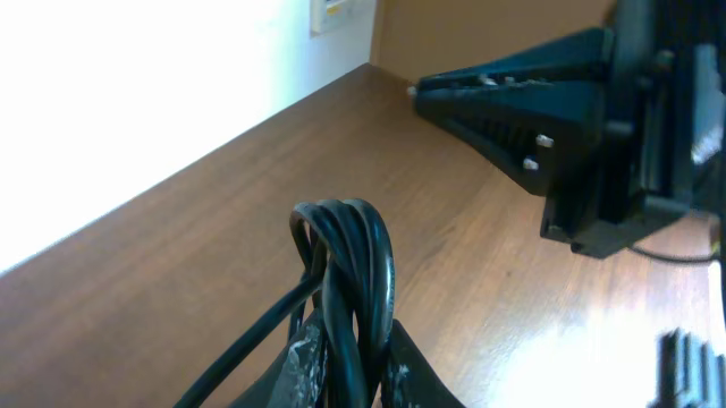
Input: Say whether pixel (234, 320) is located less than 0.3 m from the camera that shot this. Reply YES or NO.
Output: NO
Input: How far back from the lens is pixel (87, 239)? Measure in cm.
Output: 50.0 cm
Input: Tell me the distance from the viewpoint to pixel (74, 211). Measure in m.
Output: 0.492 m
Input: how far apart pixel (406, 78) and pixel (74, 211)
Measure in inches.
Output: 29.2 in
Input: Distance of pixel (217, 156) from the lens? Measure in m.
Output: 0.645 m
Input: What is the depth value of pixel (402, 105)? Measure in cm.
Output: 83.8 cm
